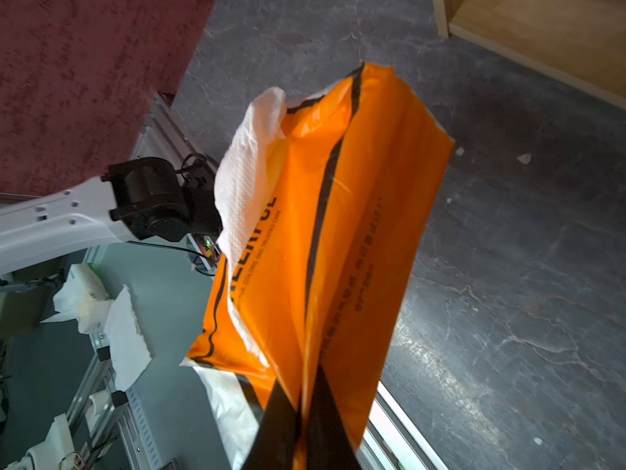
Which of the two, point (511, 344) or point (340, 393), is further from the camera?
Answer:
Point (511, 344).
I want to know how far point (130, 130) is from point (260, 29). Use mm.
Answer:
363 mm.
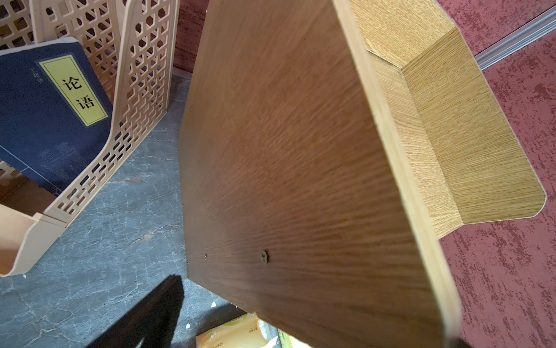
Which of the two, point (503, 223) or point (367, 74), is further from the camera?
Answer:
Point (503, 223).
I want to know how far point (492, 65) is from point (57, 313). Use mm.
Answer:
1064 mm.
